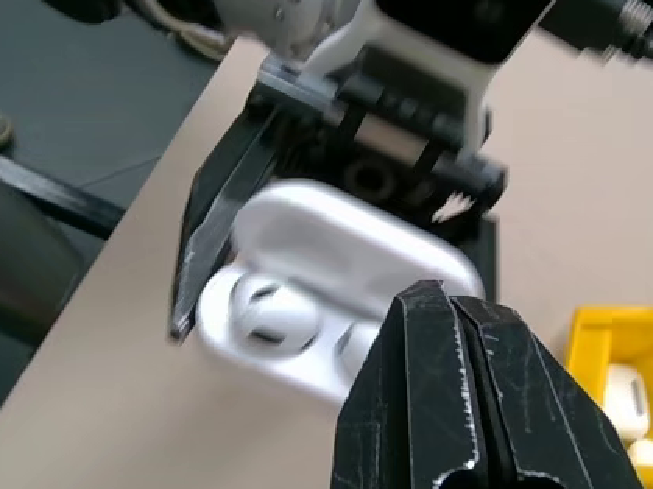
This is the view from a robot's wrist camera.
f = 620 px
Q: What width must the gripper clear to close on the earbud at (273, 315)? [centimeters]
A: It measures about 1.8 centimeters.
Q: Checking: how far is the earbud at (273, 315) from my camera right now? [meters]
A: It's 0.119 meters away.
